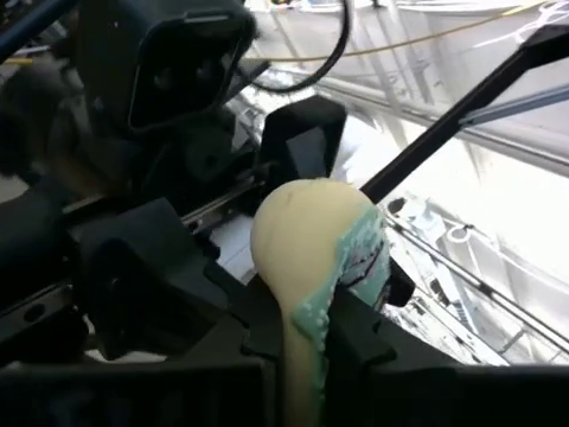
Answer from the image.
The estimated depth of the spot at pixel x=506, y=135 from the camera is 3.142 meters.
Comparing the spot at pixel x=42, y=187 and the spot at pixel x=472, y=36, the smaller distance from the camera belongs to the spot at pixel x=42, y=187.
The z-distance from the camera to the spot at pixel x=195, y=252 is 0.122 meters.
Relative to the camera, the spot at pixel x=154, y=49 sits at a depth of 0.122 meters.
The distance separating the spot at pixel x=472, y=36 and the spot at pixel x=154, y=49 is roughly 2.940 meters.
